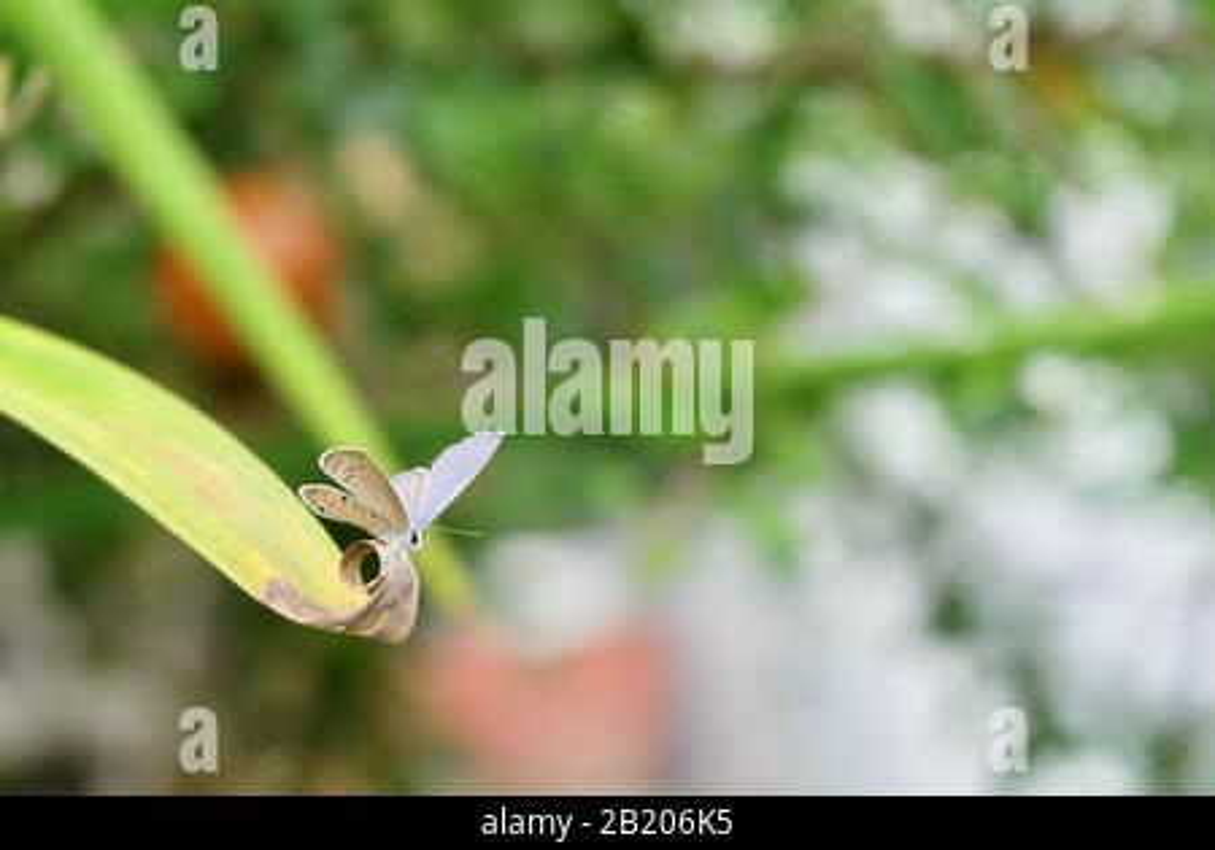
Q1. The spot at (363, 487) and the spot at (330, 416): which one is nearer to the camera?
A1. The spot at (363, 487) is nearer the lens.

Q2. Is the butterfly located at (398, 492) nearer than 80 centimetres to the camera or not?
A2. yes

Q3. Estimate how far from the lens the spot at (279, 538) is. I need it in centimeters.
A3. The depth is 39.3 centimetres.

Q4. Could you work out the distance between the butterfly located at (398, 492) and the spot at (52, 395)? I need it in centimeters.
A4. Roughly 4.3 centimetres in a straight line.

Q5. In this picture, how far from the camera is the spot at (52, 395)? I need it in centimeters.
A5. Depth: 40.7 centimetres.

